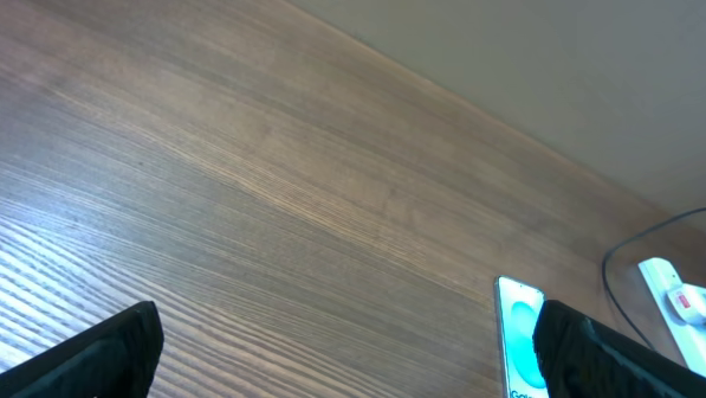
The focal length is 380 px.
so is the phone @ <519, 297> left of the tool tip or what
no
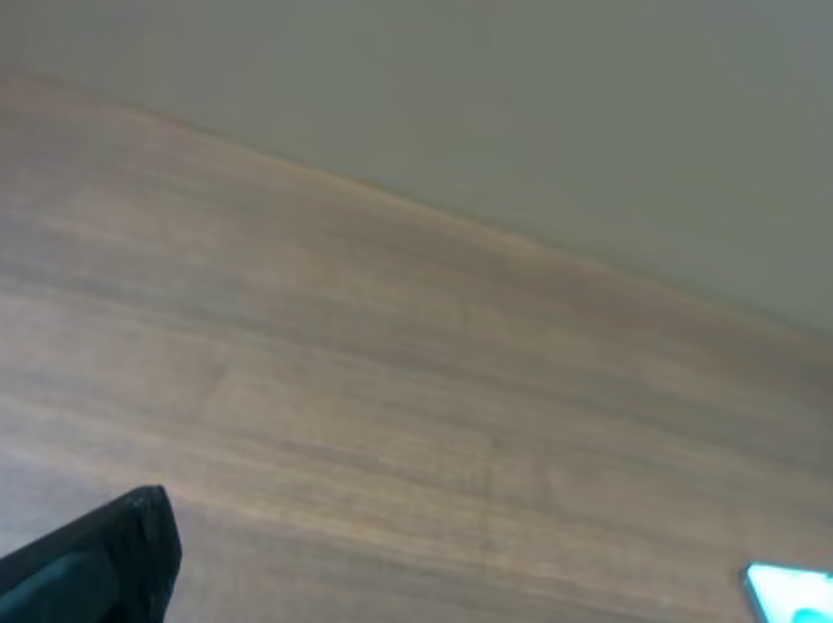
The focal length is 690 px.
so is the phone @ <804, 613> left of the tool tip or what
no
